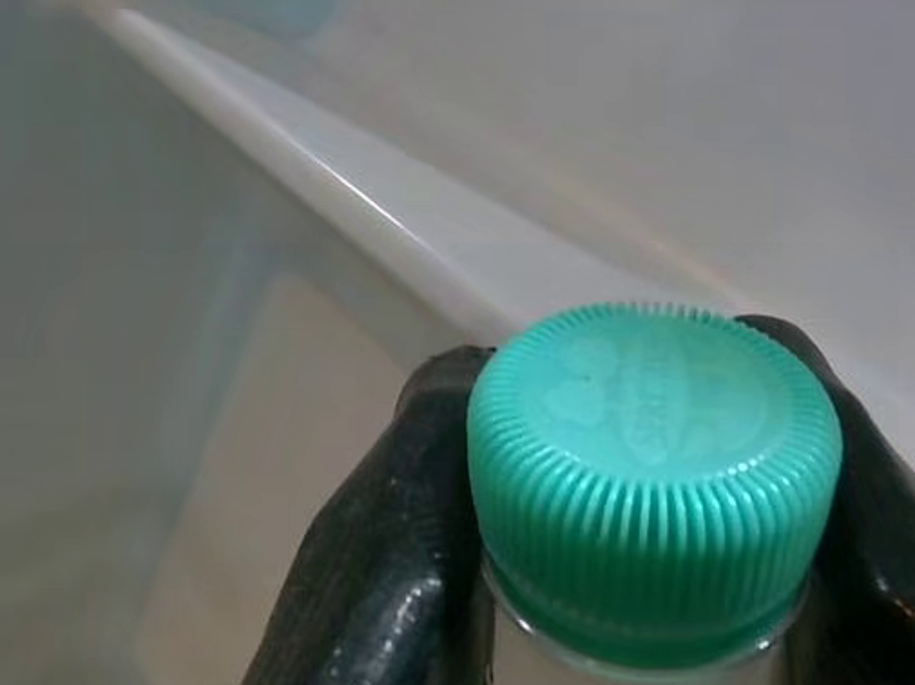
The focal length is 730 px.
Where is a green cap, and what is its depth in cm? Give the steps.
Location: (656, 446)
Edges: (471, 486), (834, 486)
Size in pixels = 834 − 471 = 363 px
True size ≈ 3.1 cm
Distance = focal length × true size / size in pixels = 730 × 3.1 / 363 = 6.2 cm
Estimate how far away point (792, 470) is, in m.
0.061
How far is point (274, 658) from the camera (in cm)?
5.6
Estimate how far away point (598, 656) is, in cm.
6.2
